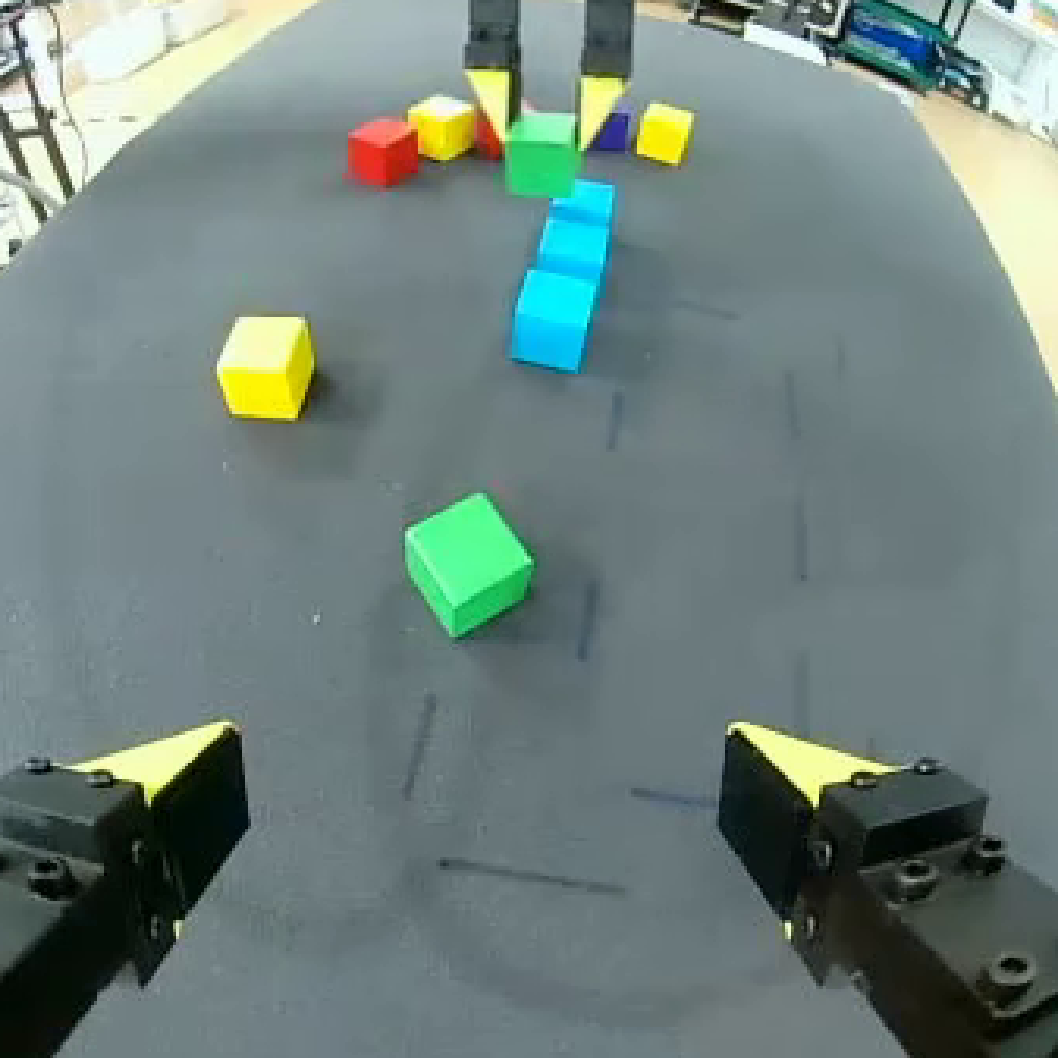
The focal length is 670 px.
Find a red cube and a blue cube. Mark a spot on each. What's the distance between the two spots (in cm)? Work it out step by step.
Red cube: pixel (384, 145), depth: about 33.4 cm
Blue cube: pixel (554, 312), depth: about 26.6 cm
Gap in the image plane: about 15.2 cm
Depth gap = 33.4 - 26.6 = 6.8 cm
Total distance = sqrt(gap in the image plane^2 + depth gap^2) = sqrt(15.2^2 + 6.8^2) = 16.7 cm
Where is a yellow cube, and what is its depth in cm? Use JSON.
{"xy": [268, 359], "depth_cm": 24.1}
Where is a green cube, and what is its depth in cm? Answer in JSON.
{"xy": [544, 155], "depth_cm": 26.2}
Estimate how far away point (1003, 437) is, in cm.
29.4
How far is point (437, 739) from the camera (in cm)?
20.3
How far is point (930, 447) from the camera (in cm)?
28.4
